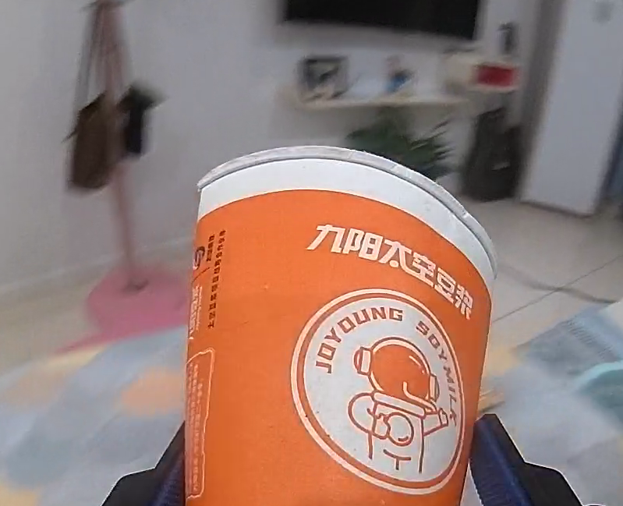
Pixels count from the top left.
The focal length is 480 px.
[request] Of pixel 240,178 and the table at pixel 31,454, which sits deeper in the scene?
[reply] the table at pixel 31,454
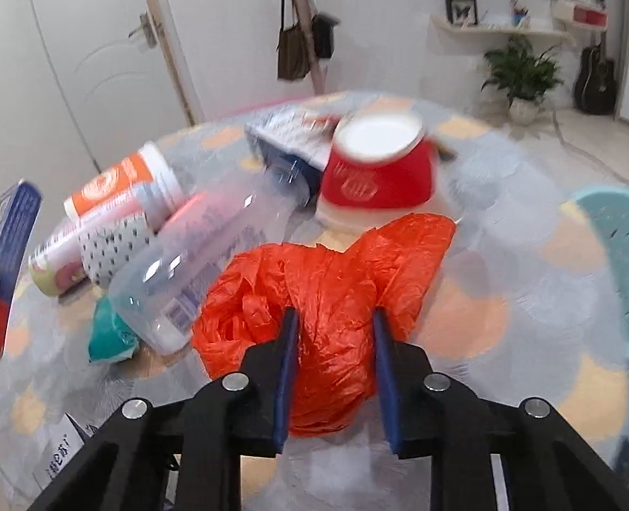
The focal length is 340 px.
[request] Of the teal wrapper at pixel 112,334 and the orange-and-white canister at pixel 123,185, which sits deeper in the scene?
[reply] the orange-and-white canister
